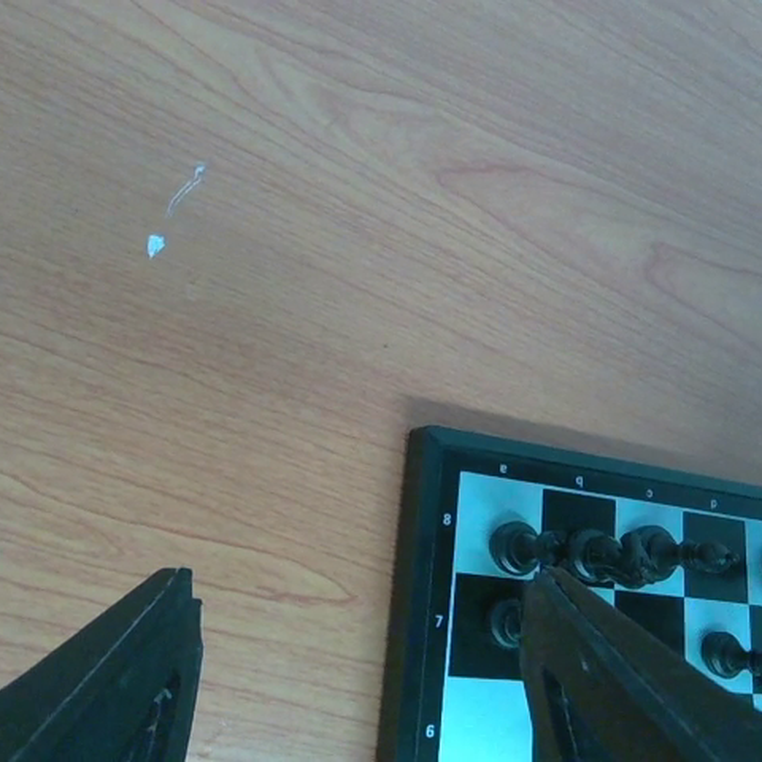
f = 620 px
Distance from the fingertips to the board seen at x=456, y=705: 120 mm.
